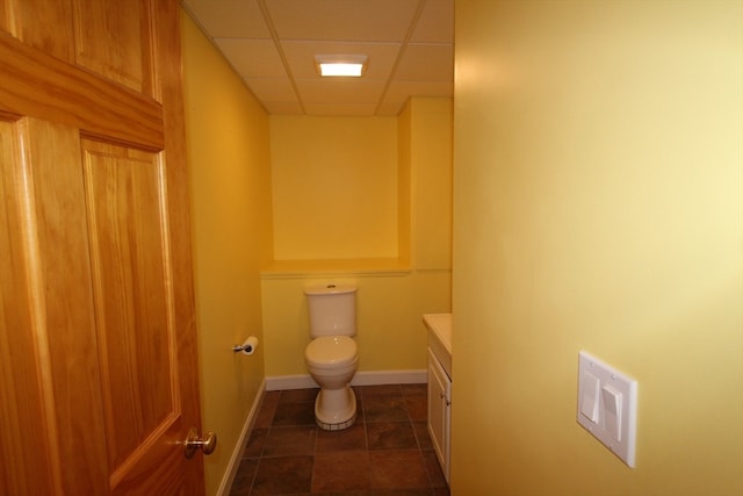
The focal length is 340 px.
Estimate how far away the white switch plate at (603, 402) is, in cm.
53.9
